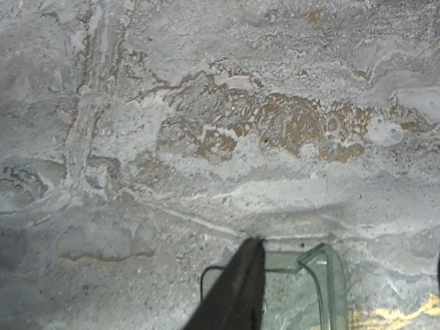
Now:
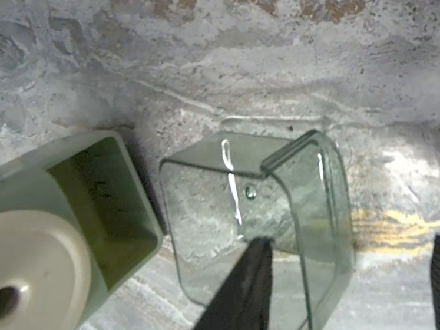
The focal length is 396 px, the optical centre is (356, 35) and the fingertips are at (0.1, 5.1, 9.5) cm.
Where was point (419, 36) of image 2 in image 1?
[399, 171]
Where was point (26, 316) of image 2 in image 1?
out of view
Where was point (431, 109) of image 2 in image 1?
[407, 223]
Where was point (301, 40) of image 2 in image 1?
[316, 175]
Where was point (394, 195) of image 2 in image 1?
[381, 295]
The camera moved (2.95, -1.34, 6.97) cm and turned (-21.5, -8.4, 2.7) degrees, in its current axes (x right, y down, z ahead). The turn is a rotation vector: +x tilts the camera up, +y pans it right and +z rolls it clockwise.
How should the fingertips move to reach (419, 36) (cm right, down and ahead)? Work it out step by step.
Same point in image 1: (399, 171)
Lens distortion: small
With the camera's turn undone = (399, 171) rotated by (21.5, 8.4, -2.7) degrees = (459, 15)
Disparity in x = 459 - 419 = 40 px
Pixels from centre = 459 - 356 = 103 px
Depth = (focal length * move right - pixels from centre * move ahead) / disparity = (396 * 2.95 - 103 * 6.97) / 40 = (1168.2 - 717.91) / 40 = 450.29 / 40 = 11.3 cm
Right of the camera = (x - centre x) * depth / focal length = (419 - 356) * 11.3 / 396 = 1.8 cm
Down from the camera = (y - centre y) * depth / focal length = (36 - 35) * 11.3 / 396 = 0.0 cm
Offset = (right, down, depth) - fingertips = (1.8, 0.0, 11.3) - (0.1, 5.1, 9.5) = (1.7, -5.1, 1.8) cm
Is that point where the fingertips would close? no
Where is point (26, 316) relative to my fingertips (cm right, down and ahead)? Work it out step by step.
Same point in image 1: out of view, so can't triangulate
Estimated depth ~ 13.7 cm
Right of the camera ~ -11.4 cm
Down from the camera ~ 9.1 cm
Offset = (right, down, depth) - fingertips = (-11.4, 9.1, 13.7) - (0.1, 5.1, 9.5) = (-11.5, 4.0, 4.2) cm
Is that point where the fingertips would close? no
